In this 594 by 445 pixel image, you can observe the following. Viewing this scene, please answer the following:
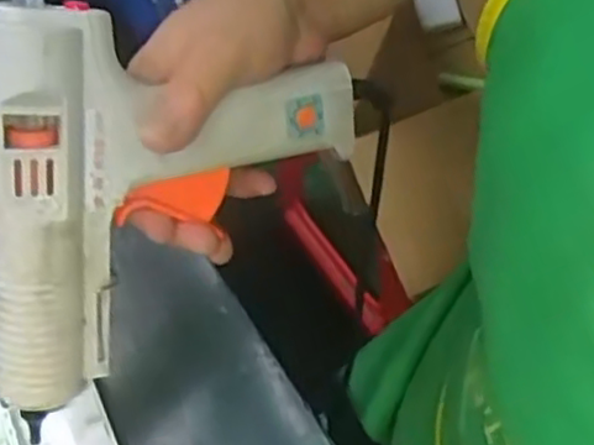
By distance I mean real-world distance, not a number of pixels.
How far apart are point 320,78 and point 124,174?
0.10 meters

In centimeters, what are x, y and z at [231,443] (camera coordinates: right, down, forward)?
(-3.3, 11.3, 40.7)

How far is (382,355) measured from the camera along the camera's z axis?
1.762 ft

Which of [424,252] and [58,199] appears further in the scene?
[424,252]

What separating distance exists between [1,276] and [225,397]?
0.443 ft

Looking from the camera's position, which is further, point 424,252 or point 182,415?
point 424,252

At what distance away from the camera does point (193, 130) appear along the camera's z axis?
332 millimetres

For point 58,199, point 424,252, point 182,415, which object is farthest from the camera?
point 424,252

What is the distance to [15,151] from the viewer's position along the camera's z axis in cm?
32.9

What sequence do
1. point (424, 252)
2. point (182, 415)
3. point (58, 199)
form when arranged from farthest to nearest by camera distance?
1. point (424, 252)
2. point (182, 415)
3. point (58, 199)

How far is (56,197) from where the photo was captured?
0.34 metres

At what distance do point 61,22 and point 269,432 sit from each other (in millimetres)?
217

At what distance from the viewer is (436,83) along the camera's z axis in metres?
0.85

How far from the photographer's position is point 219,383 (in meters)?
0.43

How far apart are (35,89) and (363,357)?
1.021 ft

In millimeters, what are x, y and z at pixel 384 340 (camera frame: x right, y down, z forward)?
(61, 82, 547)

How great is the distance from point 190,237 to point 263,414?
0.335 feet

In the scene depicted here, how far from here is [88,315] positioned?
36.7 cm

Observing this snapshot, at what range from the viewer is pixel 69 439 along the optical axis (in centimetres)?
40.9

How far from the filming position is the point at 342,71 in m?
0.39

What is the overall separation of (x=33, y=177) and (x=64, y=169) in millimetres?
12

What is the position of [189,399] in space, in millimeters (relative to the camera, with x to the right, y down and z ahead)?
(-56, 94, 424)

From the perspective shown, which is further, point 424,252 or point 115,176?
point 424,252
